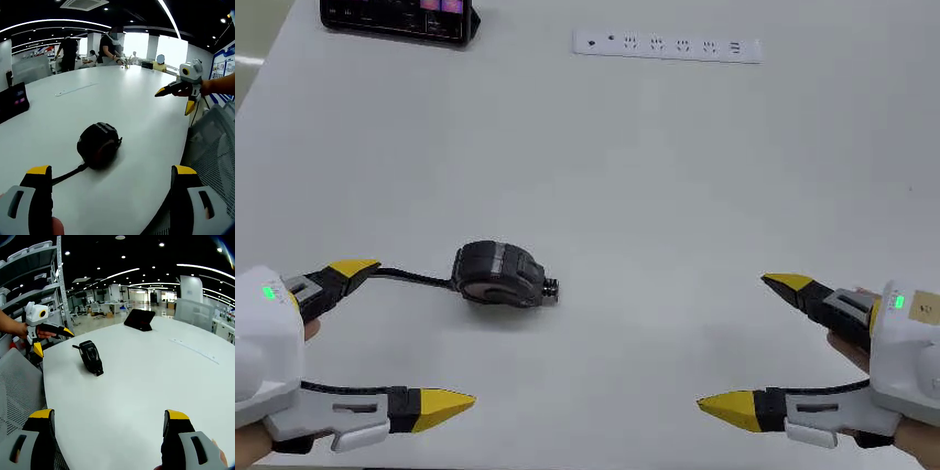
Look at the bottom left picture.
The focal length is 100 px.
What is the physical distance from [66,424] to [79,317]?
565.2cm

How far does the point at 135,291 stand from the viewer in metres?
5.180

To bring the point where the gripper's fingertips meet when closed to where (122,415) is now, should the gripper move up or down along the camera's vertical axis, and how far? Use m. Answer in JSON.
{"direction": "down", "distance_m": 0.058}

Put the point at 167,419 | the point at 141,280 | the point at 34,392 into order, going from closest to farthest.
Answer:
the point at 167,419 → the point at 34,392 → the point at 141,280

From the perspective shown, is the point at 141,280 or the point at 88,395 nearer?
the point at 88,395

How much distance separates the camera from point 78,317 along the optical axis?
16.230ft

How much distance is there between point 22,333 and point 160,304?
617.8cm

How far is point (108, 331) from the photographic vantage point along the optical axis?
24.31 inches

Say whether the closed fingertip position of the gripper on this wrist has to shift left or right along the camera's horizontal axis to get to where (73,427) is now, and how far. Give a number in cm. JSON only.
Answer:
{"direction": "left", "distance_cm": 8.4}

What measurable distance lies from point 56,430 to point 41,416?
0.134 meters

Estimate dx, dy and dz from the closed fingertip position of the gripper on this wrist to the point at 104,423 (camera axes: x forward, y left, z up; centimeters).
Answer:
(4.7, 1.8, -7.0)

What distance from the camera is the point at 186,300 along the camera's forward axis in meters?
0.840

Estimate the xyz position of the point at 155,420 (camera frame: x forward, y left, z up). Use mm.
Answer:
(165, -79, -133)

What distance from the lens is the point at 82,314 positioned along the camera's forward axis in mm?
5153

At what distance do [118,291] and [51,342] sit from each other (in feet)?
17.575

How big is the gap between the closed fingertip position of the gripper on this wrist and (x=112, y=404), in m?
0.099

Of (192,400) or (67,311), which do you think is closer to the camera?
(192,400)

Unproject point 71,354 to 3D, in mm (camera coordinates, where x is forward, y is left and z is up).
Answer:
(420, 198, -8)

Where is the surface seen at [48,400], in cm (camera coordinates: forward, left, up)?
(21.6, 18.9, -13.0)

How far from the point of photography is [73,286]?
4.512 meters

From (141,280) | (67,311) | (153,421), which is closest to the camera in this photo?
(153,421)

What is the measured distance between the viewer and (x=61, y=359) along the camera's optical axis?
397 mm

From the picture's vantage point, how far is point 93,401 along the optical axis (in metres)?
0.218

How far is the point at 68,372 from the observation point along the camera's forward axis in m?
0.317

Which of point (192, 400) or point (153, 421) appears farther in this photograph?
point (192, 400)

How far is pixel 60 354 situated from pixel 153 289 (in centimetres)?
645.5

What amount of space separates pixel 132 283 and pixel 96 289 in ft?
6.987
